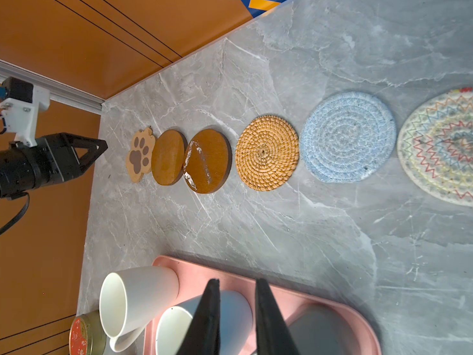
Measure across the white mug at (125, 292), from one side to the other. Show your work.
Real size: about 9.4 cm
Edge pixels: (108, 274), (151, 319)
Size in pixels = sqrt((151 - 108)^2 + (319 - 274)^2) = 62 px
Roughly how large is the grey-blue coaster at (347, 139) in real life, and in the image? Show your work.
Real size: about 10.1 cm
Edge pixels: (317, 107), (378, 168)
Size in pixels = sqrt((378 - 317)^2 + (168 - 107)^2) = 86 px
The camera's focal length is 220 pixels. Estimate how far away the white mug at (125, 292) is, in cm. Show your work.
Distance from the camera = focal length * real size / size in pixels = 220 * 9.4 / 62 = 33.4 cm
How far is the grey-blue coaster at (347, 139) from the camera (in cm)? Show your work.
Distance from the camera = focal length * real size / size in pixels = 220 * 10.1 / 86 = 25.8 cm
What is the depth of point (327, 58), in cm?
29.4
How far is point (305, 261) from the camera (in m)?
0.272
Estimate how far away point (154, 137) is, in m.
0.493
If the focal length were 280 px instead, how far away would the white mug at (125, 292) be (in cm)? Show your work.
Distance from the camera = focal length * real size / size in pixels = 280 * 9.4 / 62 = 42.5 cm
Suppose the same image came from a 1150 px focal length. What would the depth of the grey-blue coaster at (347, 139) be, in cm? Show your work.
Distance from the camera = focal length * real size / size in pixels = 1150 * 10.1 / 86 = 135.1 cm
